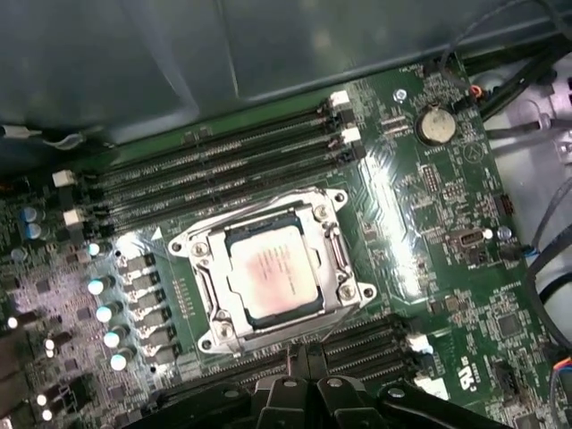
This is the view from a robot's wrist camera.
The point at (351, 58) from the point at (319, 47), distance?
A: 1.1 inches
B: 3.6 inches
C: 2.0 inches
D: 6.4 inches
A: 1.1 inches
How much distance separates the camera from the point at (295, 299)?
A: 15.4 inches
B: 65.2 inches
C: 31.7 inches
D: 7.5 inches
D: 7.5 inches
If I drew a straight line from the point at (284, 137) to the point at (359, 332), how long would it be?
A: 2.0 inches
B: 3.0 inches
C: 4.6 inches
C: 4.6 inches
So is the point at (284, 137) further from the camera than 4 inches, would you say?
A: Yes
B: No
A: Yes
From the camera, how far is the point at (528, 159)?
A: 37.7 inches
B: 8.8 inches
C: 18.2 inches
B: 8.8 inches
